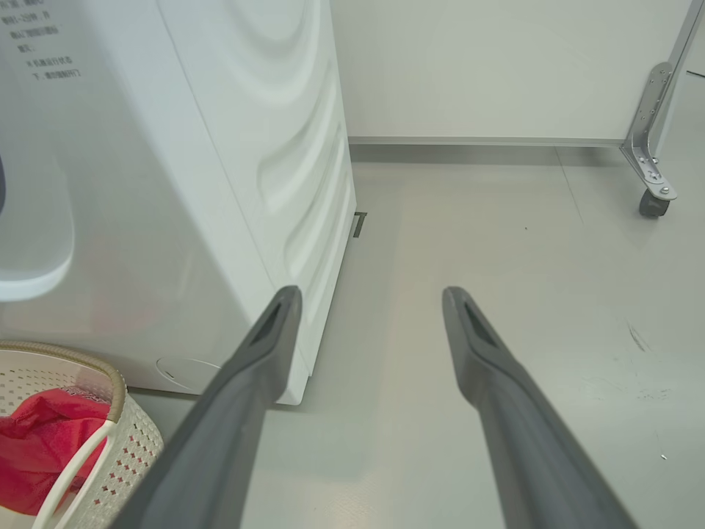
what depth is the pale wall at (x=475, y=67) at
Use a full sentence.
The camera is separated from the pale wall at (x=475, y=67) by 28.7 in.
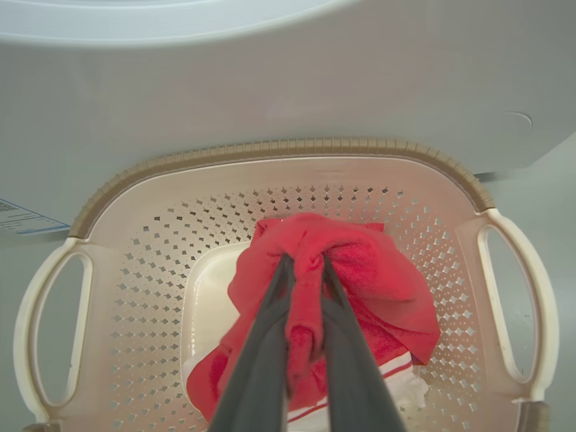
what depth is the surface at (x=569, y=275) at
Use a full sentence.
The camera is separated from the surface at (x=569, y=275) by 15.1 in.
